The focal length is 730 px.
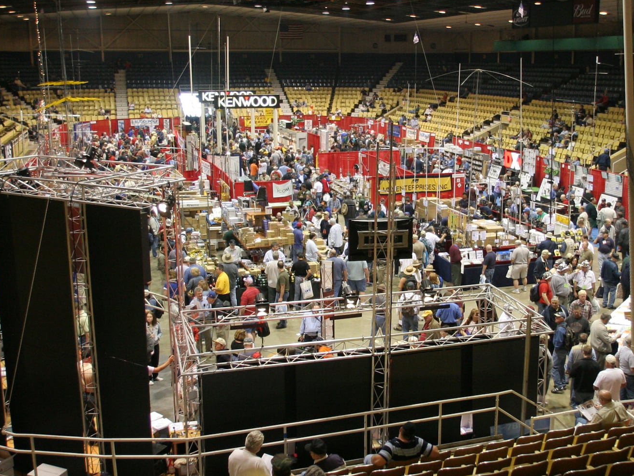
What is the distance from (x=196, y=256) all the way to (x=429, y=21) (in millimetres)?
26367

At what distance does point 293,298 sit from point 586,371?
648 cm

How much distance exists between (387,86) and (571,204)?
27.1 metres

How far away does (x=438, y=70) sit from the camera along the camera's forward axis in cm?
4670

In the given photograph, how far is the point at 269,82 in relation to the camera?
151ft

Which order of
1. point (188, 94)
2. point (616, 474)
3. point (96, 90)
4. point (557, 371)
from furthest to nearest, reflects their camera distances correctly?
point (96, 90) > point (188, 94) > point (557, 371) > point (616, 474)

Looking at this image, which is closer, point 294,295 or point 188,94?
point 294,295

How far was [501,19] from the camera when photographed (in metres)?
34.5

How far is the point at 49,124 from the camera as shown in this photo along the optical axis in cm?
2061

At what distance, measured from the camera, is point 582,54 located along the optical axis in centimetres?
3597

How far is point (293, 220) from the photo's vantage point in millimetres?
18283

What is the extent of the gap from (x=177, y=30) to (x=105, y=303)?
129ft

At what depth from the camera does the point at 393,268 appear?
49.6 feet

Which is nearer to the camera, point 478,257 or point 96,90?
point 478,257

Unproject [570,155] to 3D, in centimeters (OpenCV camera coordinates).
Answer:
(932, -303, 2663)

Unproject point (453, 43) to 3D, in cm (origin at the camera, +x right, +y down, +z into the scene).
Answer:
(892, -1266, 4753)

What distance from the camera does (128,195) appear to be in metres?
8.40

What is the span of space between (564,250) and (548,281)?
3288mm

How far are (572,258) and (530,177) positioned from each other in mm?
8973

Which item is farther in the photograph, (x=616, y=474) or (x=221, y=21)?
(x=221, y=21)

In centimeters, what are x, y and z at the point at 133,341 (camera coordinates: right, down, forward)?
(-202, 113, 817)

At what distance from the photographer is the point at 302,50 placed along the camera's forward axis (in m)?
48.8

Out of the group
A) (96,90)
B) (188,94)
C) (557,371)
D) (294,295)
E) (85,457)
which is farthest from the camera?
(96,90)
